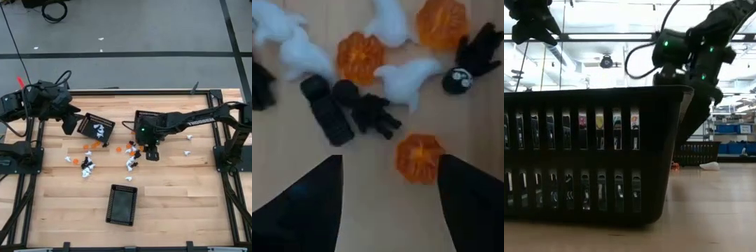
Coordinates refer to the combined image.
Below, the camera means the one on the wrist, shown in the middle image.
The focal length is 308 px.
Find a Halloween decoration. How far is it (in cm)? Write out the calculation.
Pixel: (360, 59)
Endpoints: (349, 79), (368, 37)
Size in the image = √((368 − 349)² + (79 − 37)²) = 46 px
Real size ≈ 2.1 cm
Distance from the camera = focal length × real size ÷ size in the image = 308 × 2.1 ÷ 46 = 14.1 cm
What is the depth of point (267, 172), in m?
0.148
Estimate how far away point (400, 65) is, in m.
0.142
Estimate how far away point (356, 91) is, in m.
0.140
